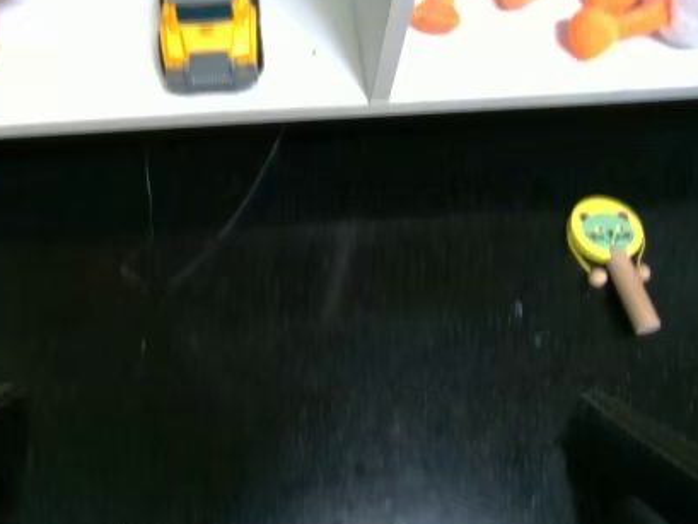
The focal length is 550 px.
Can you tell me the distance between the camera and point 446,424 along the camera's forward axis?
0.37m

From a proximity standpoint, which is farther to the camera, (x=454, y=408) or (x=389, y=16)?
(x=454, y=408)

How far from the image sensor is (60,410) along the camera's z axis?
0.33m

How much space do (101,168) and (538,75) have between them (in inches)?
12.30

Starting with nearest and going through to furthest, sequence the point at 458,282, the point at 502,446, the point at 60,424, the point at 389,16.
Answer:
the point at 389,16 → the point at 60,424 → the point at 502,446 → the point at 458,282

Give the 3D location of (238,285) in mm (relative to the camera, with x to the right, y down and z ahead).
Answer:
(-79, 17, 384)

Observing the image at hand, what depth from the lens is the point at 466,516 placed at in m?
0.34

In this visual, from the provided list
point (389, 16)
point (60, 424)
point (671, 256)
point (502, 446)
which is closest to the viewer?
point (389, 16)

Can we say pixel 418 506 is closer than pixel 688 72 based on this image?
Yes

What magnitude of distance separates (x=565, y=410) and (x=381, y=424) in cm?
12.1

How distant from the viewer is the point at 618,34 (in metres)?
0.36

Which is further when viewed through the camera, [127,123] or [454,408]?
[454,408]

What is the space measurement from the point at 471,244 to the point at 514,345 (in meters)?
0.08

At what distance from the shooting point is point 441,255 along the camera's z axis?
41.7 centimetres

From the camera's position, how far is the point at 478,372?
1.260ft

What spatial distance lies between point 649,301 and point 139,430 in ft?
1.16

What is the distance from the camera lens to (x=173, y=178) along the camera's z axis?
41.0 centimetres

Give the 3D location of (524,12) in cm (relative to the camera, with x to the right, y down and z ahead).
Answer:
(11.2, -16.2, 37.7)

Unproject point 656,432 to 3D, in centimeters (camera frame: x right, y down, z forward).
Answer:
(4.3, 2.4, 8.6)

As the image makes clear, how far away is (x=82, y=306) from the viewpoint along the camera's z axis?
1.186ft

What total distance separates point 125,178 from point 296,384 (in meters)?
0.20

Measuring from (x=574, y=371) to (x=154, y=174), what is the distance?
0.33m

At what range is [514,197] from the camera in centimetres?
44.6
